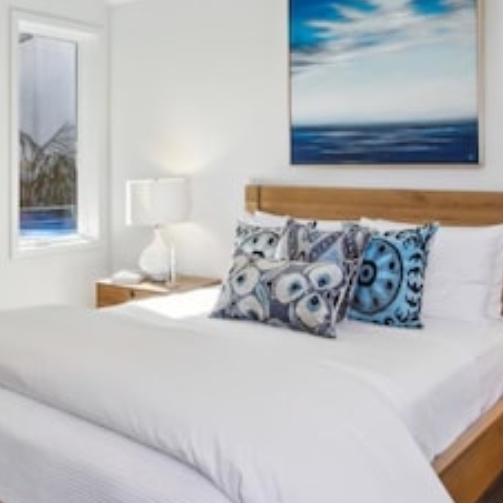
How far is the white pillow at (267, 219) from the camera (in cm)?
345.3
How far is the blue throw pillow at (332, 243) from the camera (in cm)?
287.0
